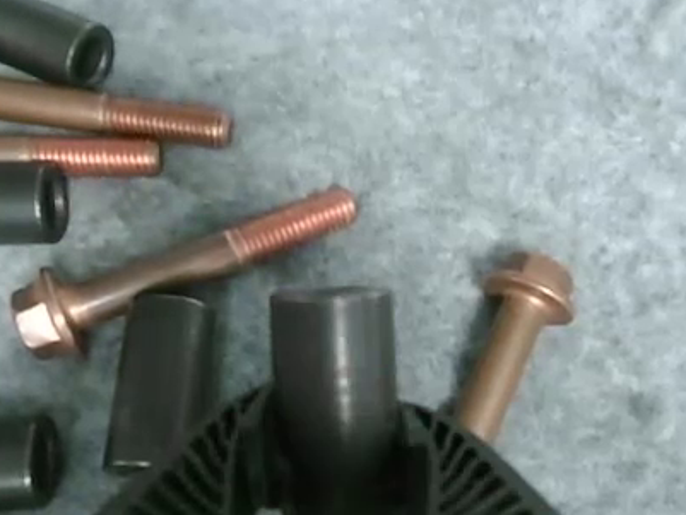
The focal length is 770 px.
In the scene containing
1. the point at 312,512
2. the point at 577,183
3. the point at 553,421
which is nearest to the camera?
the point at 312,512

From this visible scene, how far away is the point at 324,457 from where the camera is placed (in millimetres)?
117

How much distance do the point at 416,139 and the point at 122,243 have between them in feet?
0.236

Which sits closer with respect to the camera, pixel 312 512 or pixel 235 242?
pixel 312 512

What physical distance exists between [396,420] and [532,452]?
0.146 feet

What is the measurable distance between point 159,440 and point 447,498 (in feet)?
0.208

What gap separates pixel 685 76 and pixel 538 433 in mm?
102

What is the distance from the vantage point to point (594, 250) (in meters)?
0.173

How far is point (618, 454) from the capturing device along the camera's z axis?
0.153 meters

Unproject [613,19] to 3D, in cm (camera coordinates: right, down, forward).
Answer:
(7.1, -6.2, 20.0)

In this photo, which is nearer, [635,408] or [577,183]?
[635,408]

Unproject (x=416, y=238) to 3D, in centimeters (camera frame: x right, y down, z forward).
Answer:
(1.7, -0.4, 17.4)

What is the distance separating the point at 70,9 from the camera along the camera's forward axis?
19.9cm

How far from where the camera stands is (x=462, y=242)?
17.3 centimetres

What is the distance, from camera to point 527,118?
0.187 metres

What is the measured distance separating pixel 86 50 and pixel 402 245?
0.283 feet

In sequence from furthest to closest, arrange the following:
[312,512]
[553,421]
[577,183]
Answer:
[577,183], [553,421], [312,512]

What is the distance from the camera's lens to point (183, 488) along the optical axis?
10.0 cm

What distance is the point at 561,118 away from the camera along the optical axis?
187 mm

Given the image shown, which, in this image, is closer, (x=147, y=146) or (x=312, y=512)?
(x=312, y=512)

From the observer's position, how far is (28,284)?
169 mm

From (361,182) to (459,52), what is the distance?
0.150 ft

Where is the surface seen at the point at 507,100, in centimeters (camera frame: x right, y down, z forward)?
(4.1, -3.9, 19.0)
